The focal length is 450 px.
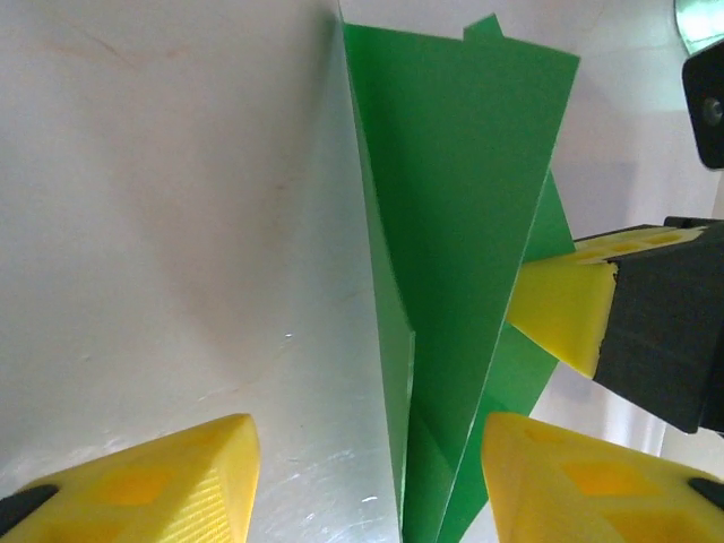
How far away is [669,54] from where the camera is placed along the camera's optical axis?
0.359 meters

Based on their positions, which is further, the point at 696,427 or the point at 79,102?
the point at 696,427

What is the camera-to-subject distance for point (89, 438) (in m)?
0.104

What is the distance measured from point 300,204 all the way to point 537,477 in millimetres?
97

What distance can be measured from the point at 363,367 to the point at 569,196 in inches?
7.16

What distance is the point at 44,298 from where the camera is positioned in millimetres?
93

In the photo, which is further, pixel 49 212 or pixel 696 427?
pixel 696 427

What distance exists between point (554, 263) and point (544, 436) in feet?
0.237

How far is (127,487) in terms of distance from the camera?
70 mm

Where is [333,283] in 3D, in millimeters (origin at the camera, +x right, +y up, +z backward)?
(-10, -4, -149)

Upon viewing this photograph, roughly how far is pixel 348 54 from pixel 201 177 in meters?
0.055

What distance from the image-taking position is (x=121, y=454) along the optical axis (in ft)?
0.241

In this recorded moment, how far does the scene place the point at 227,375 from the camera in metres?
0.127

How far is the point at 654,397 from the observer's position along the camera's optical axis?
4.96 inches

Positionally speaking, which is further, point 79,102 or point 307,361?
point 307,361

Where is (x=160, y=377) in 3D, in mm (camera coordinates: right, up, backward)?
(-52, -27, -113)

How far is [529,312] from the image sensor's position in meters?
0.139

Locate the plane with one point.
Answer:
(453,227)
